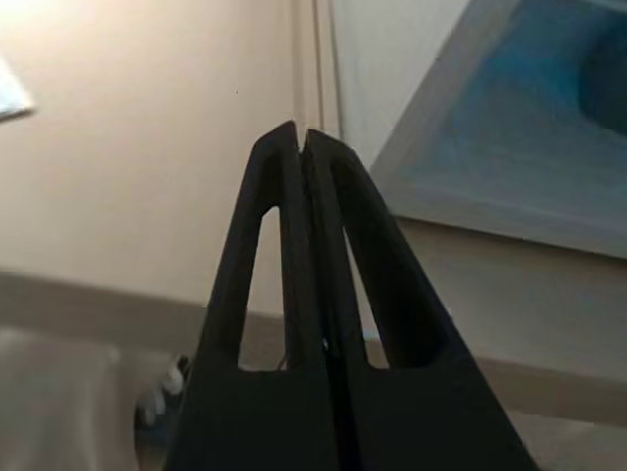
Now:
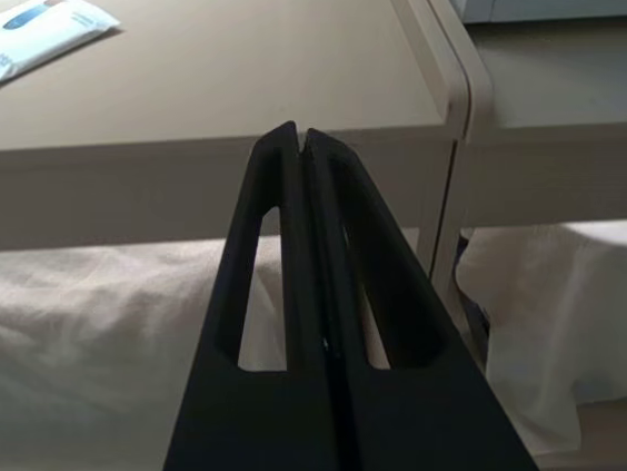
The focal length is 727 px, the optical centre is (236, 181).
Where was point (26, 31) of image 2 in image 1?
out of view
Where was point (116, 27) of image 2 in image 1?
[27, 108]
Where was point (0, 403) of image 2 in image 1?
out of view
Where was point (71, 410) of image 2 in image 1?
out of view
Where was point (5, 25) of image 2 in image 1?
out of view
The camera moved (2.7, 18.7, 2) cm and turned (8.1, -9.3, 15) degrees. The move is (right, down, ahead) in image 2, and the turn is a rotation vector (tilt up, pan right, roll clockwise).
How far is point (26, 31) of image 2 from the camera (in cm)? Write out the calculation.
Same point in image 1: out of view, so can't triangulate
Depth by eye ≈ 59.8 cm
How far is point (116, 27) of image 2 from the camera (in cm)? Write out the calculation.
Same point in image 1: (27, 108)
Lens distortion: small
Without the rotation = (27, 108) rotated by (-8.1, 9.3, -15) degrees = (151, 250)
Shift in y = 250 − 27 = 223 px
Pixels from centre = 250 − 181 = 69 px
Depth = (focal length × move down − pixels from centre × move ahead) / shift = (727 × 18.7 − 69 × 2) / 223 = (13594.9 − 138) / 223 = 13456.9 / 223 = 60.3 cm
